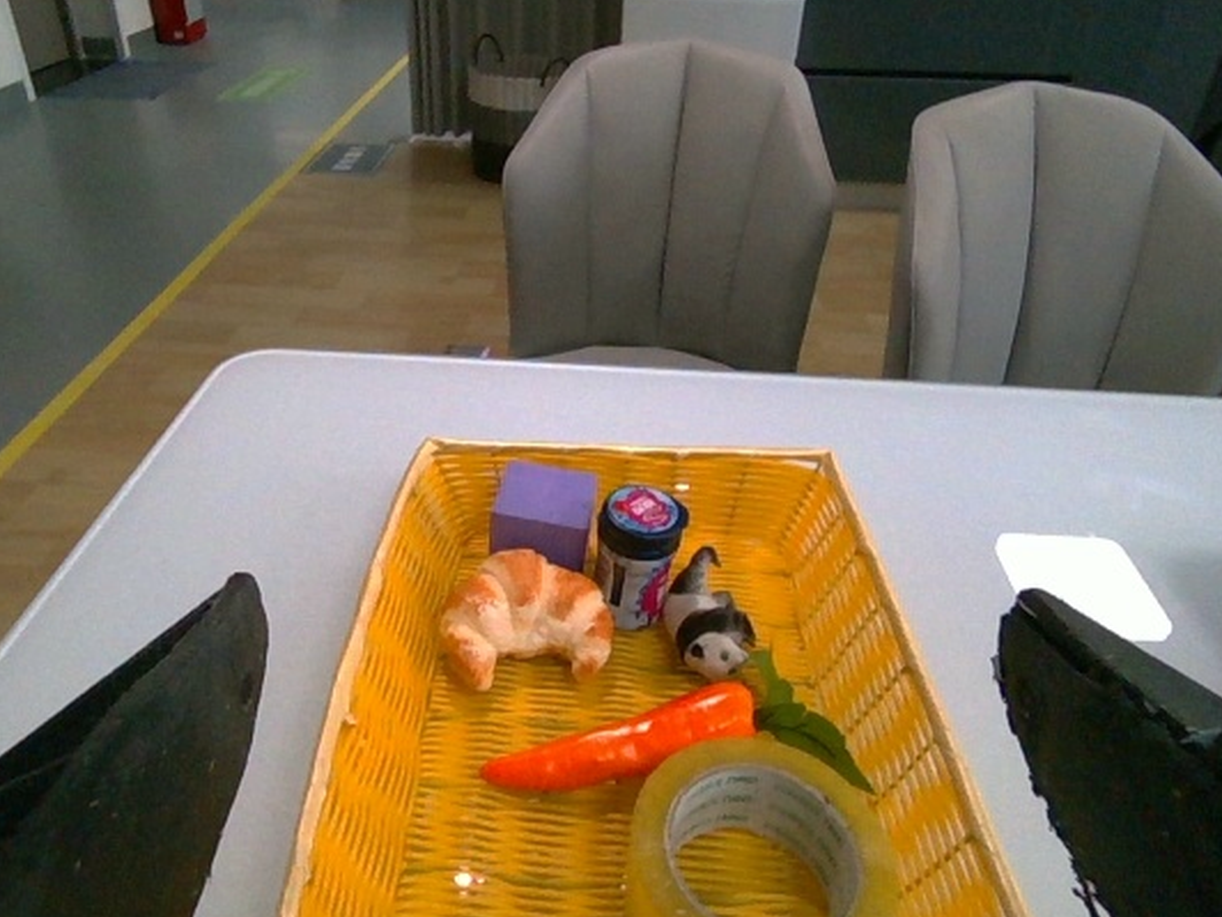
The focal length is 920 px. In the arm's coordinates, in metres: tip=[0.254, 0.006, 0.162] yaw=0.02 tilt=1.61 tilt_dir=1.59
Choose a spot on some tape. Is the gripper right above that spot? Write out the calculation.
Tape: pixel (759, 860)
Going straight down, the gripper lands: below the picture
Gap right in the picture ≈ 0.104 m
Gap up in the picture ≈ 0.204 m
Picture right, in the arm's axes = (cos(yaw), sin(yaw)) = (cos(0.02), sin(0.02)) = (1.000, 0.020)
Picture up, in the arm's axes = (-sin(yaw), cos(yaw)) = (-0.020, 1.000)
Move = gap right × picture right + gap up × picture up = 0.104 × (1.000, 0.020) + 0.204 × (-0.020, 1.000) = (0.100, 0.206) m
Target = tip + move = (0.254, 0.006) + (0.100, 0.206) = (0.354, 0.212) m
Distance to move = √(0.100² + 0.206²) = 0.229 m
Lined up (within 0.02 m)? 0.229 ≥ 0.02, so no
